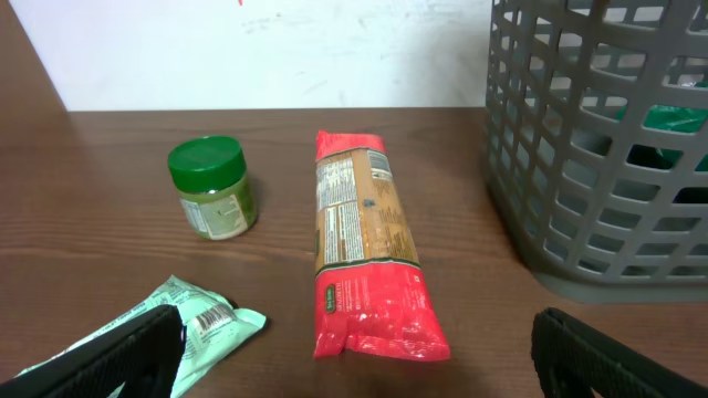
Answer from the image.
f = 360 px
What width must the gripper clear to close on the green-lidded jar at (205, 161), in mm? My estimate is 60 mm.
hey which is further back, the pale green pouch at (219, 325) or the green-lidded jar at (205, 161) the green-lidded jar
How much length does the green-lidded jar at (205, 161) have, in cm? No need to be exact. Approximately 10 cm.
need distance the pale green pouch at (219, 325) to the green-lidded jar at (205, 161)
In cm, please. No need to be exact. roughly 15 cm
